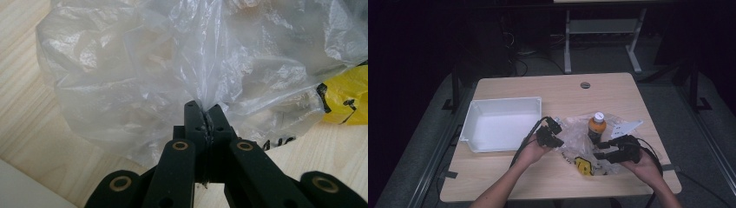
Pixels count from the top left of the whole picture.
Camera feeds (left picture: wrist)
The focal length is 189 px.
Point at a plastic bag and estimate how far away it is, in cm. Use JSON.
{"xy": [166, 73], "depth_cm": 11.0}
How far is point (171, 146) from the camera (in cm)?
7.2
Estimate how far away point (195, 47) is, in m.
0.110
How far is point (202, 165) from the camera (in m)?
0.078
